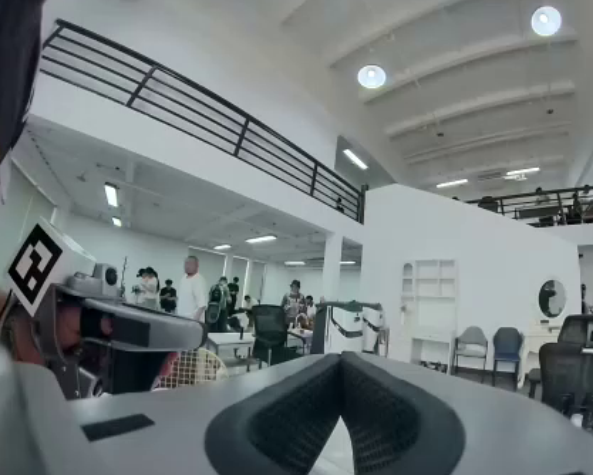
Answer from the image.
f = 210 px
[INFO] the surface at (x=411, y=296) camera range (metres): 3.09
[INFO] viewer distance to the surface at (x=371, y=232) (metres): 4.02
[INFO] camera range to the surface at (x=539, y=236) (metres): 1.90
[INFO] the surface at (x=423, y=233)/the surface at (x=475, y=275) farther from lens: surface at (x=423, y=233)
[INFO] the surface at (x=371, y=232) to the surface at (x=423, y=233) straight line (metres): 1.03
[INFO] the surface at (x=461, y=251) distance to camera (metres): 2.73
